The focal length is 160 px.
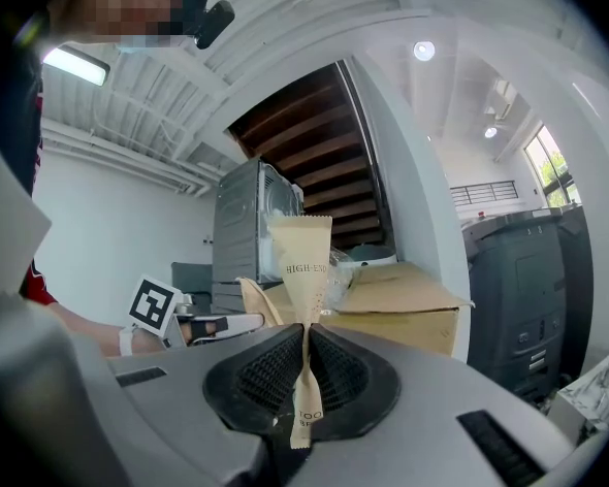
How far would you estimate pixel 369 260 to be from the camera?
46.21 inches

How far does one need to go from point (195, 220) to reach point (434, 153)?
285.5cm

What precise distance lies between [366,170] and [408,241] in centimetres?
98.7

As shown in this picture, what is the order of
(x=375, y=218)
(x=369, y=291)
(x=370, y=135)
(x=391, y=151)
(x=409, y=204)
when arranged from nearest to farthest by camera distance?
(x=369, y=291) < (x=409, y=204) < (x=391, y=151) < (x=370, y=135) < (x=375, y=218)

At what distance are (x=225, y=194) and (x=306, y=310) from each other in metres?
1.206

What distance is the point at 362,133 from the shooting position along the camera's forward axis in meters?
1.236

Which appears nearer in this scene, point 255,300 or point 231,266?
point 255,300

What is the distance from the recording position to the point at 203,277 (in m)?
2.001

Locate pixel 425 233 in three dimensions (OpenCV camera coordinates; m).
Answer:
(0.468, -0.039, 0.504)

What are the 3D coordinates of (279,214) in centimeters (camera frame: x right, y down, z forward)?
(-17.2, -20.0, 104.0)

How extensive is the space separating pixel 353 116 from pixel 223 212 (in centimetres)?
138.0

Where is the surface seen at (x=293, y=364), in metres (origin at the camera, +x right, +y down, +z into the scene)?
(-0.008, 0.081, 0.089)

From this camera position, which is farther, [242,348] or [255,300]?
[255,300]

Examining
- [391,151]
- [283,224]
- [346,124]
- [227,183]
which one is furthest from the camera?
[346,124]

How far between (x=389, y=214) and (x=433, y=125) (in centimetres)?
261.2

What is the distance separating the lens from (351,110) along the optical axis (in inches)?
43.59

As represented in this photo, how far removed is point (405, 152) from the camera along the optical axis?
0.546m

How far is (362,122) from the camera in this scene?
1.259 metres

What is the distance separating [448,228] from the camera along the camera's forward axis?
38.8 cm

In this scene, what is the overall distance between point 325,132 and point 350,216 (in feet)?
3.502

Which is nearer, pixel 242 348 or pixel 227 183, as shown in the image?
pixel 242 348

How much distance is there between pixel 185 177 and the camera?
1798 millimetres

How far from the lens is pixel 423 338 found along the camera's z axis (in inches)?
8.23
